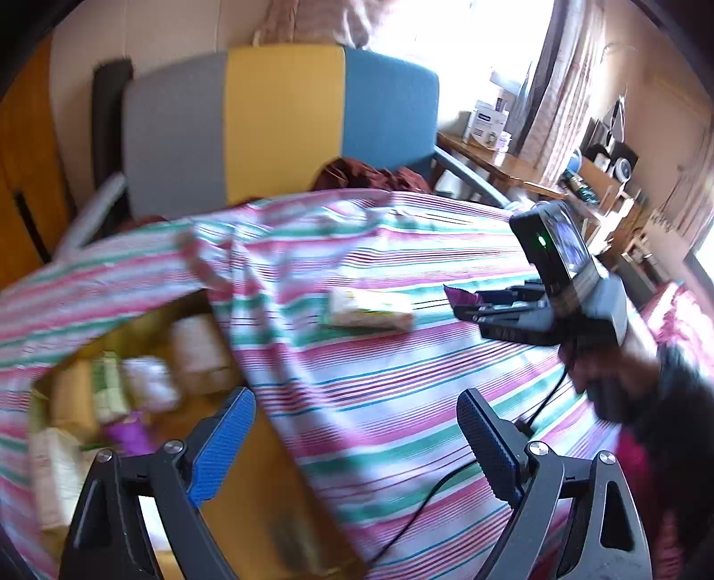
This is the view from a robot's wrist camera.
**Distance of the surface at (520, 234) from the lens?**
16.9 cm.

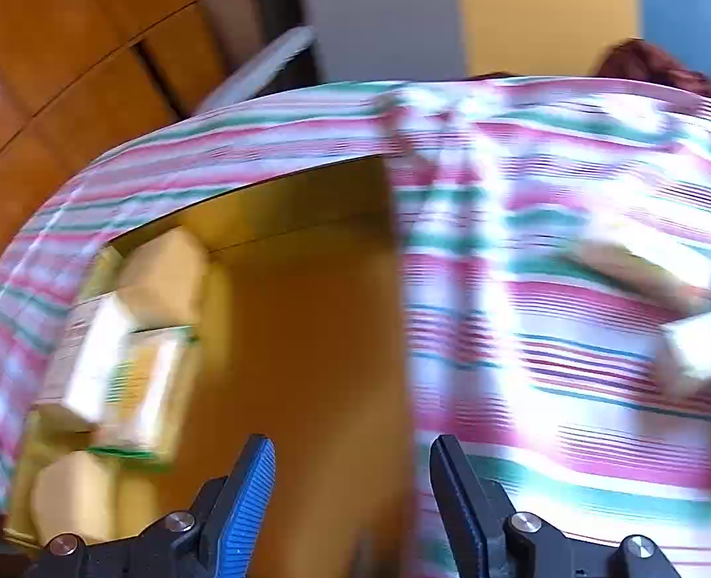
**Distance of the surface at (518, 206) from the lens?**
28.4 cm.

